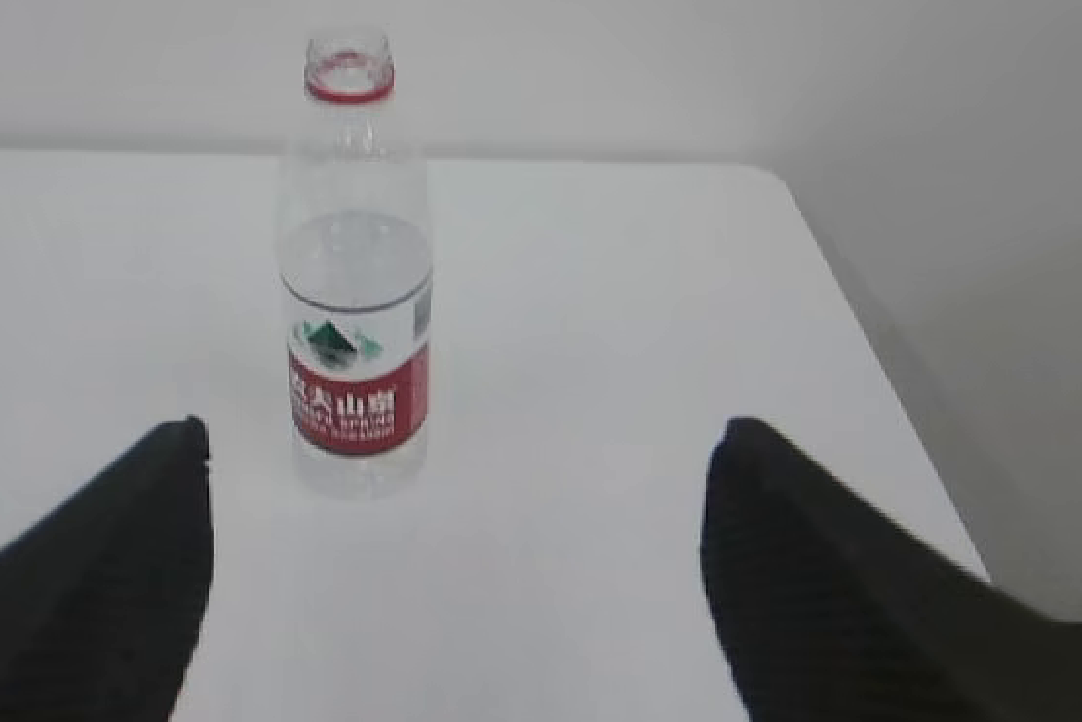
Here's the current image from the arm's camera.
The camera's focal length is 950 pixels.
Is the bottle less than 10 cm in width? Answer: yes
Down or up in the picture: which way must the bottle go to end up at the red label? Answer: down
Which side of the image should the bottle move toward to become horizontally centred? Answer: right
